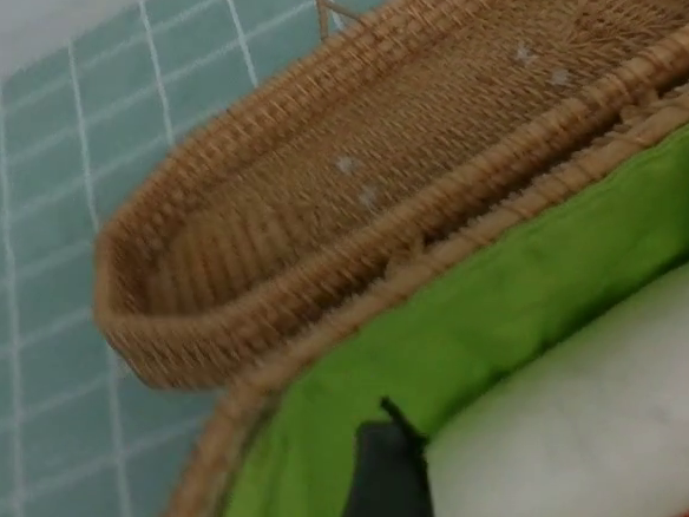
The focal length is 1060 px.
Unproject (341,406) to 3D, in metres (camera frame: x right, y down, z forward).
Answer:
(-0.001, 0.040, 0.291)

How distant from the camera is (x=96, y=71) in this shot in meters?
0.56

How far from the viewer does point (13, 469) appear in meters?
0.43

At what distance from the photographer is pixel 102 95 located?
55.1 centimetres

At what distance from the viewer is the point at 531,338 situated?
1.028 ft

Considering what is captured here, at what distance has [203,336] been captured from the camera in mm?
363

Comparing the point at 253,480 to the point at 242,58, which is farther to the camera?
the point at 242,58

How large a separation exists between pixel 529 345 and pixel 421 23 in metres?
0.20

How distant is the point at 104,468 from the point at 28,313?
0.10 metres

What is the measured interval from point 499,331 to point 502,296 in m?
0.01

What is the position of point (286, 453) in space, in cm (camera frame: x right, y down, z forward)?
(-1.6, 5.2, 28.3)

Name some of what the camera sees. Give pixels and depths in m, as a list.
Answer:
- white radish [641,417]: 0.285 m

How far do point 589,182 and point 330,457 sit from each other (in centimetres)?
10.2

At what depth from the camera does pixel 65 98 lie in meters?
0.55

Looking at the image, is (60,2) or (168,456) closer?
(168,456)

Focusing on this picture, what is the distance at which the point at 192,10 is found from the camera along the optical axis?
0.56 meters

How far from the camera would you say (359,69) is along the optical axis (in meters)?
0.47

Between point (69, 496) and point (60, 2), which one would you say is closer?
point (69, 496)
